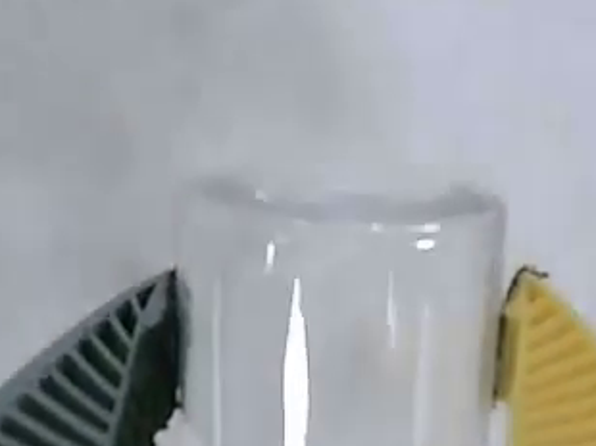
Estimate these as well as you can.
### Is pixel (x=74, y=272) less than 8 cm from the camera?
No

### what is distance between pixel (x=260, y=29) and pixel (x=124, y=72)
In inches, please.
That's roughly 1.0 in.

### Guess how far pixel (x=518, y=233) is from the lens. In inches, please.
Roughly 6.8 in from the viewpoint.

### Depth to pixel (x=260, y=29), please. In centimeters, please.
15.9 cm, roughly.

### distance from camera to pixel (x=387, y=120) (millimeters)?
Looks like 165 mm.

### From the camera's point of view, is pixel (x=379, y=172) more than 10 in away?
No

